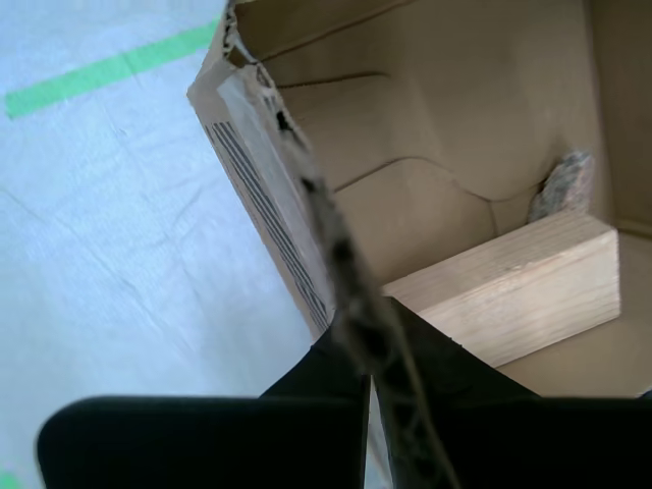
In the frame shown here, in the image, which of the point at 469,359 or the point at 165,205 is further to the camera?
the point at 165,205

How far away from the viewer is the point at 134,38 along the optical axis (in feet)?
0.776

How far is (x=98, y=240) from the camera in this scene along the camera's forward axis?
0.231 metres

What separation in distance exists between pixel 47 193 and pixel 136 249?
0.057 metres

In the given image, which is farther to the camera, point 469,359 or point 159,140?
point 159,140

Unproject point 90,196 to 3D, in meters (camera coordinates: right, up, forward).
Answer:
(-0.141, 0.031, 0.231)

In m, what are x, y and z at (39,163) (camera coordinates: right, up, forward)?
(-0.167, 0.049, 0.225)

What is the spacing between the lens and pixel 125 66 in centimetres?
23.6

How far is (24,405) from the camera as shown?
0.221 meters

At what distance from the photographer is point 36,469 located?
22.1cm

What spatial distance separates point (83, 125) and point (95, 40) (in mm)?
51

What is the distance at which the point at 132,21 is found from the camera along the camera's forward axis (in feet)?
0.775

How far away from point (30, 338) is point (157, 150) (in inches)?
5.05

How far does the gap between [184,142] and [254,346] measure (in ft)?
0.439

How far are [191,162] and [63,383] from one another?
0.147 metres

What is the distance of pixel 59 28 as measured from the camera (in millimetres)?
228

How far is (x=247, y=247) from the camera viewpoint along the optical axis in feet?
0.825

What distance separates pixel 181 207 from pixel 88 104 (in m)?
0.079

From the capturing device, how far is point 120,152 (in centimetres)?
23.5

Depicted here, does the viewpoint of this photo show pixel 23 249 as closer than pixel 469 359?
No

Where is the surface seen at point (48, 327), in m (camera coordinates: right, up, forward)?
(-0.161, -0.044, 0.225)
